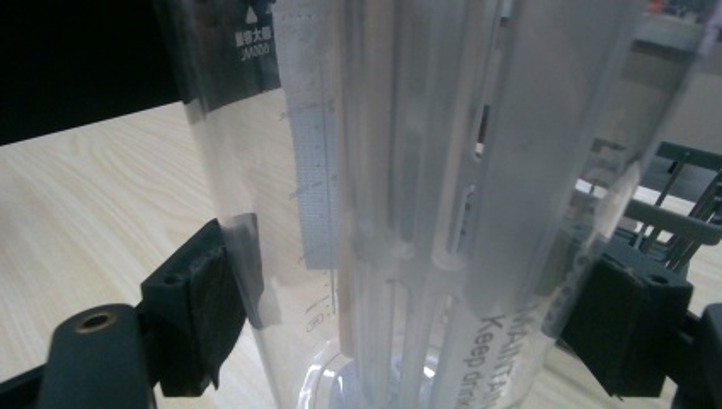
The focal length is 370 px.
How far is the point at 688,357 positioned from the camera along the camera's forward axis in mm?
62

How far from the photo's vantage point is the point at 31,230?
0.296m

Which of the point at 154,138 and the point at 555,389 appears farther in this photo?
the point at 154,138

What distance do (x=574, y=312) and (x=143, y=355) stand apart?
0.083 meters

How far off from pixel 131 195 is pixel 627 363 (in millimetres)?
381

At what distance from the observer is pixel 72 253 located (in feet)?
0.906

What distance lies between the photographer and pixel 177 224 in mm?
309

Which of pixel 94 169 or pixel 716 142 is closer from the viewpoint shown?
pixel 94 169

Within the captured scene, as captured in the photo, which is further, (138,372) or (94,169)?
(94,169)

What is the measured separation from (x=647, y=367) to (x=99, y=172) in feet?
1.456

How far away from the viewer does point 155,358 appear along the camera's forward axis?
6.5 centimetres

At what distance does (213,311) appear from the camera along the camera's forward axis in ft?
0.236

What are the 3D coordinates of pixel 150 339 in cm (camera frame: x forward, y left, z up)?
(6.3, 3.6, -2.3)

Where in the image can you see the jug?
(409, 195)

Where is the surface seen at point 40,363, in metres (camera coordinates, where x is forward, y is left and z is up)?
(0.205, 0.178, -0.089)

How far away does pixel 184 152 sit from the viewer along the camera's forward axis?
0.414 meters

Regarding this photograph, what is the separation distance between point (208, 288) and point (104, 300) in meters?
0.225

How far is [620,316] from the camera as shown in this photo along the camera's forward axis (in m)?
0.069
